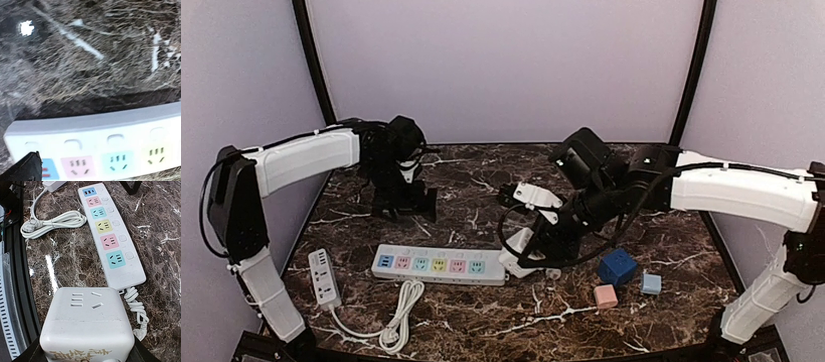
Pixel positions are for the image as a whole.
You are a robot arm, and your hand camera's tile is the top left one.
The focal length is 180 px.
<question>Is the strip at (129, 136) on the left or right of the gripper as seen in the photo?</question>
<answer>Right</answer>
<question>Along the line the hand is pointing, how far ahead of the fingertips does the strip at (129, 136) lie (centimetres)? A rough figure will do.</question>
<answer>6 cm</answer>
